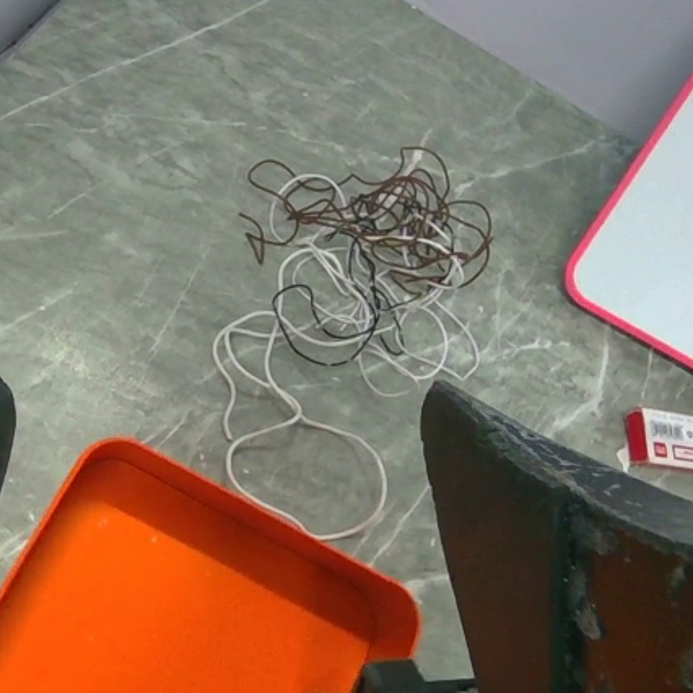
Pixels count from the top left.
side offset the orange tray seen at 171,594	Left: 3.2cm.
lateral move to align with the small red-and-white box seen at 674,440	Right: 29.5cm.
